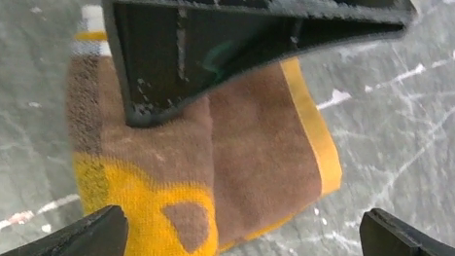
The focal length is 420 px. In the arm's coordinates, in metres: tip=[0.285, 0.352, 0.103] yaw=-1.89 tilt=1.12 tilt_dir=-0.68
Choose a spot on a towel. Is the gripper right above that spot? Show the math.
Towel: at (186, 169)
Where the gripper would land: (194, 219)
Gap right in the image ≈ -0.001 m
Gap up in the image ≈ 0.021 m
Image right, in the arm's axes = (cos(yaw), sin(yaw)) = (cos(-1.89), sin(-1.89)) = (-0.314, -0.949)
Image up, in the arm's axes = (-sin(yaw), cos(yaw)) = (0.949, -0.314)
Move = gap right × image right + gap up × image up = -0.001 × (-0.314, -0.949) + 0.021 × (0.949, -0.314) = (0.020, -0.006) m
New position = tip + move = (0.285, 0.352) + (0.020, -0.006) = (0.305, 0.346) m
Distance to move = √(0.020² + (-0.006)²) = 0.021 m
Lined up (within 0.02 m)? 0.021 ≥ 0.02, so no
